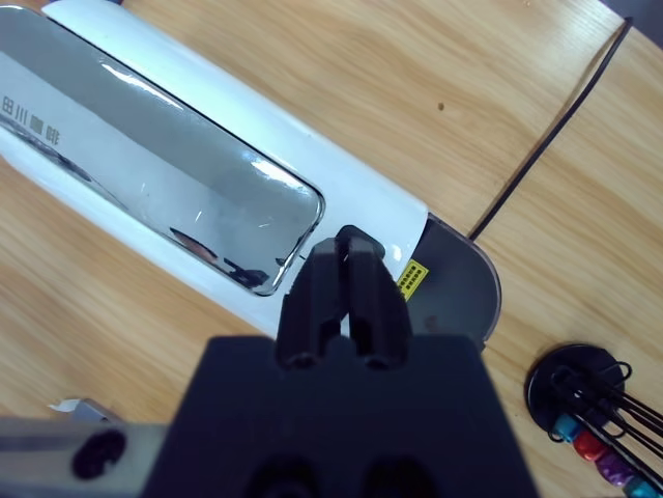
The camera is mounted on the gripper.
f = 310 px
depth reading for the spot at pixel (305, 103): 327 millimeters
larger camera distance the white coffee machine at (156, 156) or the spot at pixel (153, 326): the spot at pixel (153, 326)
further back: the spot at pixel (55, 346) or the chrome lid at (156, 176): the spot at pixel (55, 346)
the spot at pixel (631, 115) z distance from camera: 313 millimeters
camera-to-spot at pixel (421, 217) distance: 136 millimeters
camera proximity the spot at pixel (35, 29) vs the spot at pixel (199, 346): the spot at pixel (35, 29)
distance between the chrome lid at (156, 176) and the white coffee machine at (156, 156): 8 millimeters
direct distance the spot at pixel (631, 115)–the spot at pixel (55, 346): 701 millimeters
